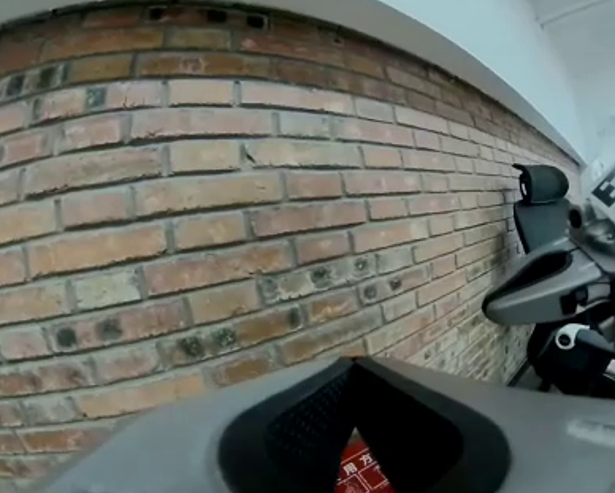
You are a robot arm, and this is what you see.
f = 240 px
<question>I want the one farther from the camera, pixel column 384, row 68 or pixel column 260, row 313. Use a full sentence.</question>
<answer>Checking pixel column 384, row 68 against pixel column 260, row 313, the farther from the camera turns out to be pixel column 384, row 68.</answer>
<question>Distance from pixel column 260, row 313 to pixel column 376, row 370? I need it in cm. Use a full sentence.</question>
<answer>As the crow flies, pixel column 376, row 370 to pixel column 260, row 313 is 33.5 centimeters.</answer>
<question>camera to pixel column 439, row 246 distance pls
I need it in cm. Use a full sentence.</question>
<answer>Judging by eye, pixel column 439, row 246 is 58.9 centimeters from the camera.</answer>
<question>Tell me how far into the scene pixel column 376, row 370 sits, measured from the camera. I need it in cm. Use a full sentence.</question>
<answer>From where the picture was taken, pixel column 376, row 370 is about 9.4 centimeters away.</answer>
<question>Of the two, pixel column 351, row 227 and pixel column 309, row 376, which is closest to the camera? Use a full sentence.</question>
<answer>Out of pixel column 351, row 227 and pixel column 309, row 376, closest to the camera is pixel column 309, row 376.</answer>
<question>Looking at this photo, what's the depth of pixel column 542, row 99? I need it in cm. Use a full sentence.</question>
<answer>Pixel column 542, row 99 is at a depth of 75.8 centimeters.</answer>
